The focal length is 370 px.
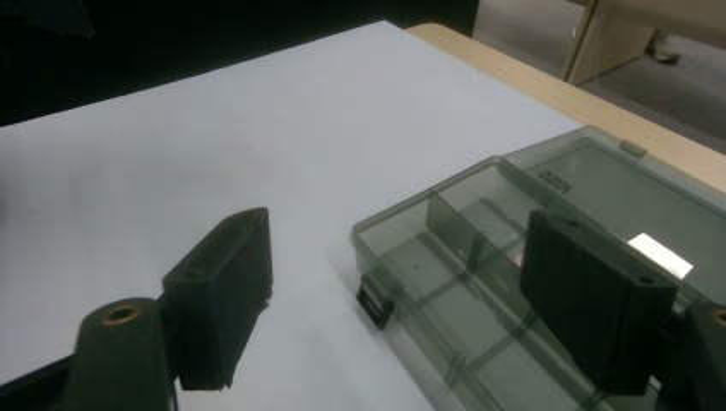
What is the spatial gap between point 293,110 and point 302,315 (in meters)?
0.241

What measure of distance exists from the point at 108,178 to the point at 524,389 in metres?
0.364

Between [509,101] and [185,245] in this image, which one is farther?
[509,101]

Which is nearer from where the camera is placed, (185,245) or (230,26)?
(185,245)

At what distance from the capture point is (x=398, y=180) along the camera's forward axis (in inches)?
12.58

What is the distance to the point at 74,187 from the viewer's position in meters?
0.325

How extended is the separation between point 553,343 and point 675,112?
170.1 cm

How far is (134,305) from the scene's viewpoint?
0.063 meters

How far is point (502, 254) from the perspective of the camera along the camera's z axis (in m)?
0.217

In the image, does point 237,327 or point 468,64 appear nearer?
point 237,327

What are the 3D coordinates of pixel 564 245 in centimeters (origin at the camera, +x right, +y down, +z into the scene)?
(4.4, 0.9, 8.1)

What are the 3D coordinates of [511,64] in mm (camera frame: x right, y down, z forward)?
(200, -190, 498)

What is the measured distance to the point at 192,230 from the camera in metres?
0.287

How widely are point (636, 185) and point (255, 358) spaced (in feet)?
1.014

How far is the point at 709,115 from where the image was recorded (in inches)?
55.35

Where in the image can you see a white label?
[660, 254]

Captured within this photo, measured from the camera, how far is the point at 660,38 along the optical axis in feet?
5.629

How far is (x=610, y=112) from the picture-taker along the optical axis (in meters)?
0.420
